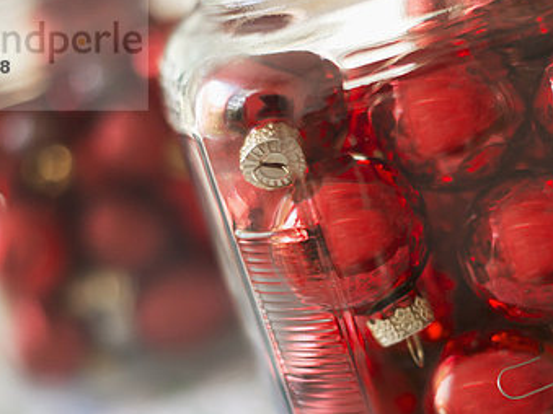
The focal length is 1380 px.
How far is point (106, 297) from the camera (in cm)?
37.7
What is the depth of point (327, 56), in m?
0.268
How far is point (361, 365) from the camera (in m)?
0.280
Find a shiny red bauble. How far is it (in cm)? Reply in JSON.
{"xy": [504, 393], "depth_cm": 26.9}
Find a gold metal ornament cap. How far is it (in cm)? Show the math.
Position in the image: (273, 157)
Opposite edges: (252, 183), (292, 127)
Span in pixels = √((292 − 252)² + (183 − 127)²) = 69 px
Actual span ≈ 1.3 cm
Depth = focal length × actual span / span in pixels = 1380 × 1.3 / 69 = 26.0 cm
